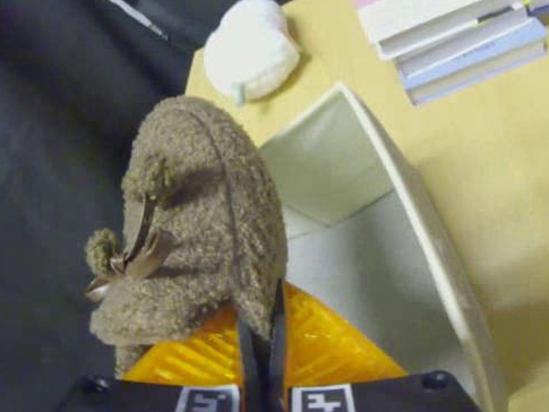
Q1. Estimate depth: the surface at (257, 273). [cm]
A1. 12.4cm.

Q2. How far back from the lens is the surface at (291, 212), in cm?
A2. 31.6cm.

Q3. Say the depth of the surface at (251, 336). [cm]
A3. Around 11.1cm.

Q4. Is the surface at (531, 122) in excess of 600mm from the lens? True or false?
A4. False.

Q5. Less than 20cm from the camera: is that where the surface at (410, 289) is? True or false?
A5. False.

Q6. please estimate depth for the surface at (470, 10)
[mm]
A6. I'd say 257mm.

